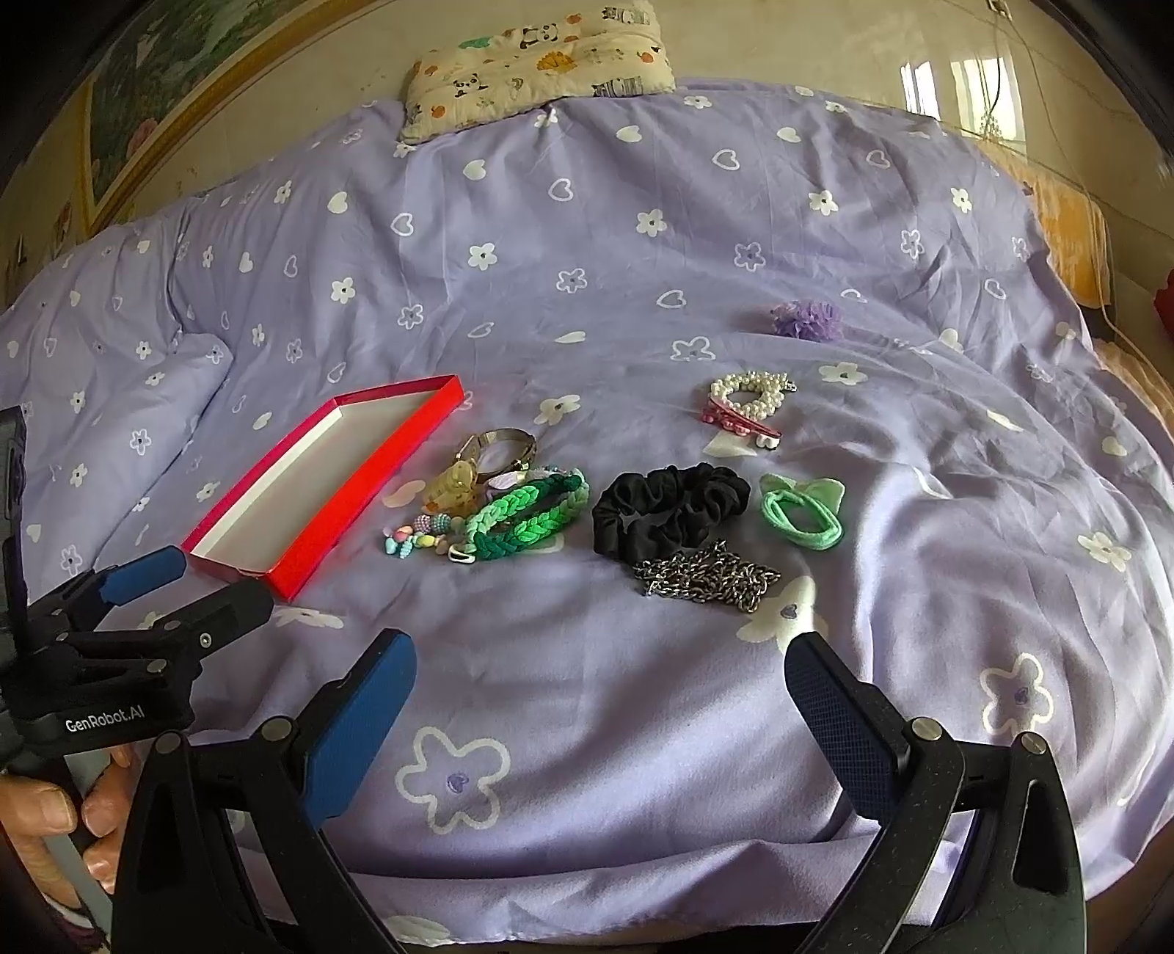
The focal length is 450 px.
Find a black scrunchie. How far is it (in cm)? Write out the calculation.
Location: (668, 507)
Edge pixels: (593, 526), (749, 501)
Span in the image = sqrt((749 - 593)^2 + (526 - 501)^2) = 158 px
Real span ≈ 8.3 cm
Depth = focal length * real span / span in the image = 450 * 8.3 / 158 = 23.6 cm
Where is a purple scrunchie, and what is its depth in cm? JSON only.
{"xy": [808, 320], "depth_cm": 38.6}
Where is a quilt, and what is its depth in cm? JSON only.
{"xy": [588, 698], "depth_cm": 15.9}
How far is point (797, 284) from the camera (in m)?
0.496
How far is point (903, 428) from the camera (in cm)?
26.3
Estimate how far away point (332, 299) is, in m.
0.578
